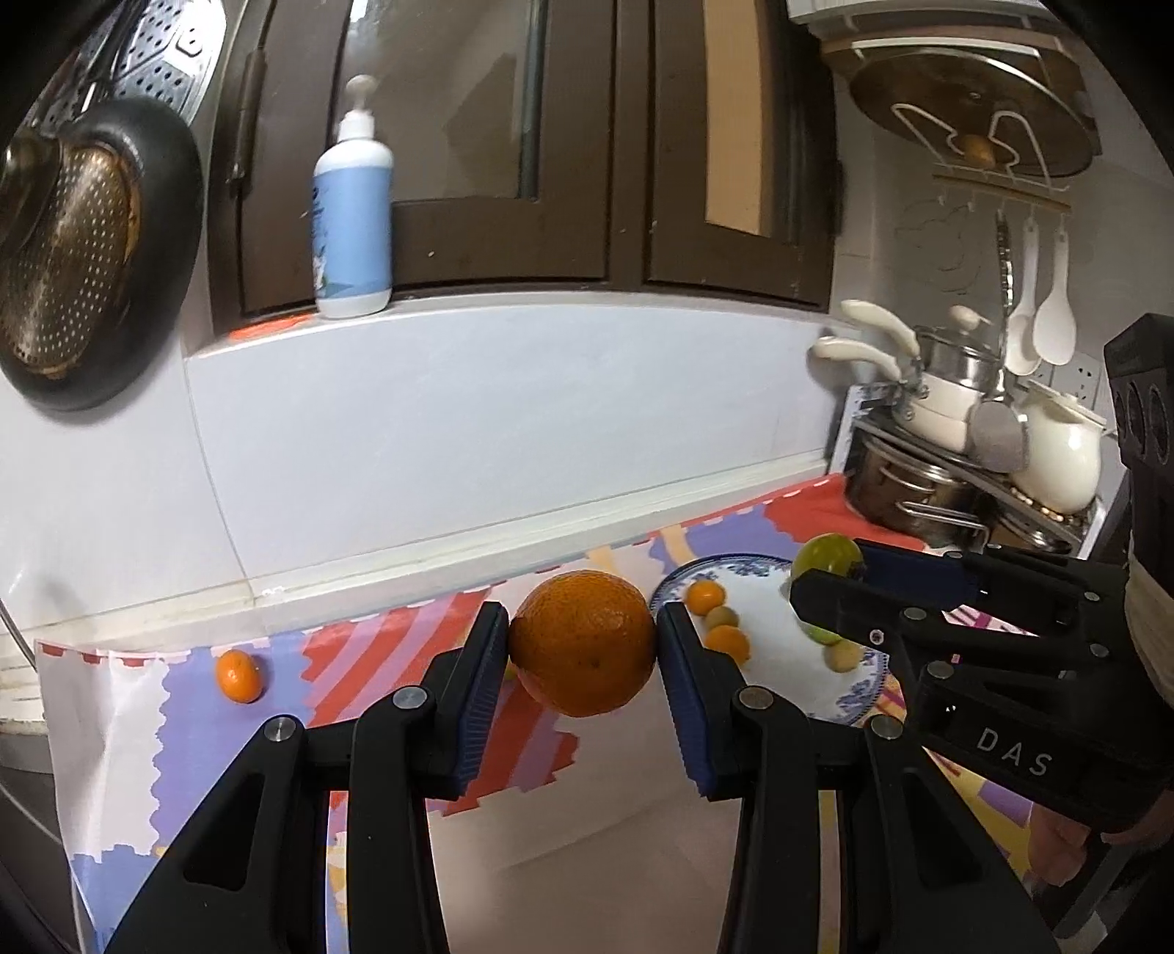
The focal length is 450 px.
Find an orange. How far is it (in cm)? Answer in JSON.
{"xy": [580, 634], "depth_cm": 10.4}
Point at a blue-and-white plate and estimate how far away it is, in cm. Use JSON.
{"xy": [784, 664], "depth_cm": 32.2}
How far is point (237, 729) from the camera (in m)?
0.230
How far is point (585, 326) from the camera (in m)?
0.345
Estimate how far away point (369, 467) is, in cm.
31.3
